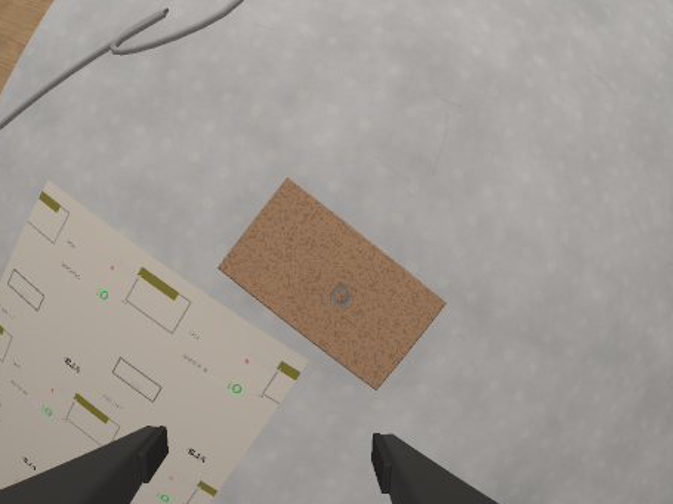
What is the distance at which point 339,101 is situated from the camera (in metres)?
0.250

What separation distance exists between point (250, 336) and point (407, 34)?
0.212 metres

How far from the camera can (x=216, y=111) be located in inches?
9.75

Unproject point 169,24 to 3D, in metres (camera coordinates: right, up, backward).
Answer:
(-0.109, 0.152, -0.246)

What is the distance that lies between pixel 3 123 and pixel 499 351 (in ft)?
1.226

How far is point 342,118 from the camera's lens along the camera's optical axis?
0.250 m

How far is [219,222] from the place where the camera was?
0.248 meters

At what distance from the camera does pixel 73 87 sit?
244 mm

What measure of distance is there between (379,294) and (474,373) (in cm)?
8.6

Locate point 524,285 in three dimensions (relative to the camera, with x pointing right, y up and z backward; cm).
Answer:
(11.8, -2.1, -25.5)

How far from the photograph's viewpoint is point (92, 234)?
0.803 ft

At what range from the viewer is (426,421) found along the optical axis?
253 mm

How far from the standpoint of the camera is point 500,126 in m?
0.254

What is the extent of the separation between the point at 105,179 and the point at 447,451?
28.0 cm
